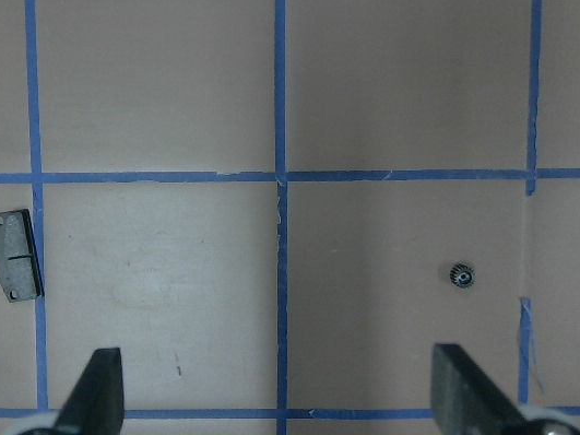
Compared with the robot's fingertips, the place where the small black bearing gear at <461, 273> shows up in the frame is higher.
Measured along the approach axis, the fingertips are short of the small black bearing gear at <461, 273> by 325 mm.
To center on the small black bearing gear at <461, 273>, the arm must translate right.
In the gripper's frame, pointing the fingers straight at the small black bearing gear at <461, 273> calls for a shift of 205 mm right and 75 mm down.
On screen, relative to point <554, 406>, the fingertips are higher.
